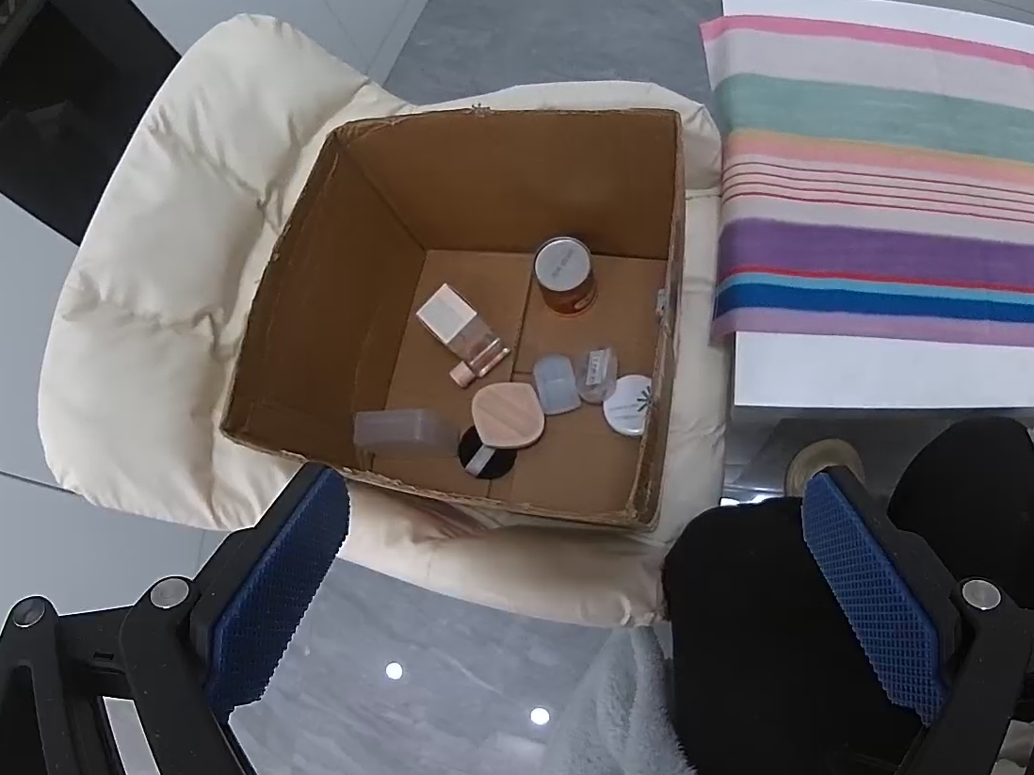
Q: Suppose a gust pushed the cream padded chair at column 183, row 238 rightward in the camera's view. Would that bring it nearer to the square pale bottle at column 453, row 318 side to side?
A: yes
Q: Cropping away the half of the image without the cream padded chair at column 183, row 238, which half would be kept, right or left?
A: left
